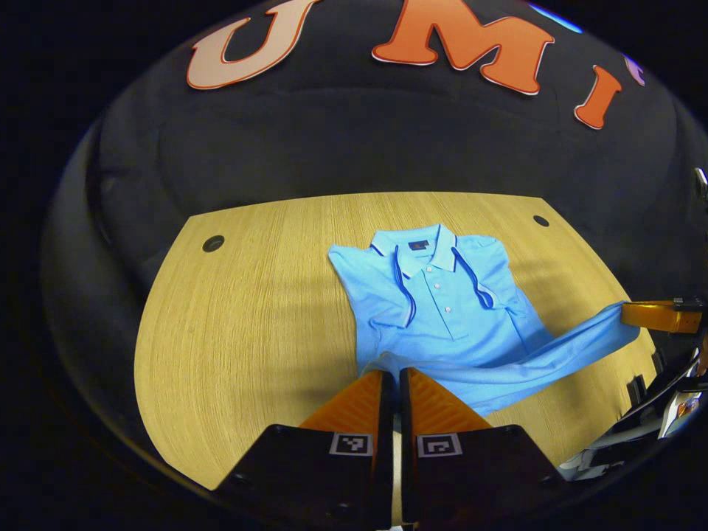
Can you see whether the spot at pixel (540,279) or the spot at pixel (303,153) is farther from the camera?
spot at pixel (303,153)
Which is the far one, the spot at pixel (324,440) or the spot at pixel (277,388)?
spot at pixel (277,388)
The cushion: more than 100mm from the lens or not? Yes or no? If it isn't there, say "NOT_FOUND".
NOT_FOUND
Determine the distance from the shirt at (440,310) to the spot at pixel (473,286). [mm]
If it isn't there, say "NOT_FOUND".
88
